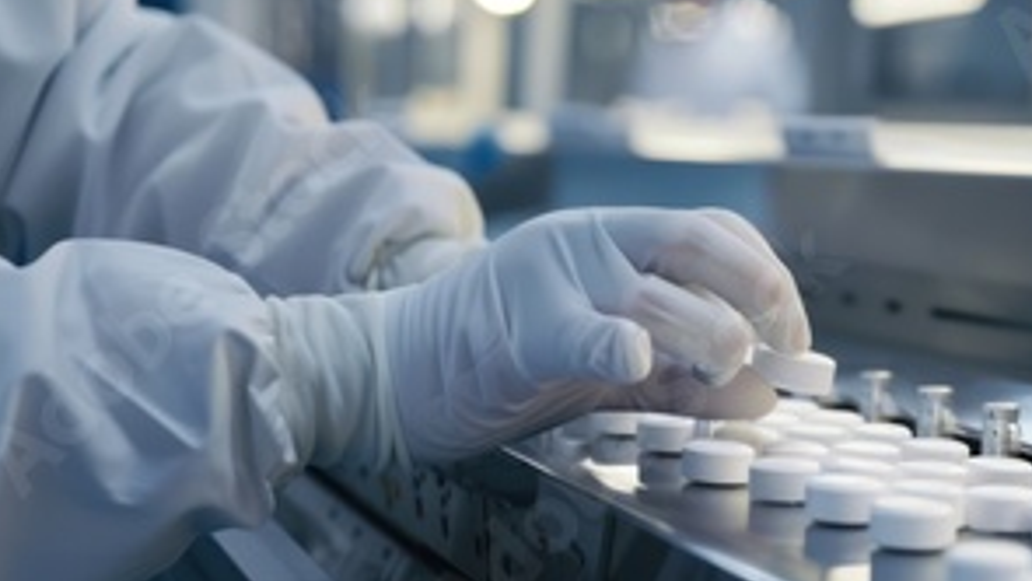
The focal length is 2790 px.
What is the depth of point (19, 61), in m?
1.303
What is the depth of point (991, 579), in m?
0.714
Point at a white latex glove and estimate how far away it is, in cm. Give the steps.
Location: (536, 337)
Opposite edges: (285, 393), (788, 281)
Size in pixels = √((788 - 285)² + (393 - 281)²) = 515 px
Real size ≈ 17.6 cm
Depth = focal length × real size / size in pixels = 2790 × 17.6 / 515 = 95.3 cm
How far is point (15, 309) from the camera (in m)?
0.920
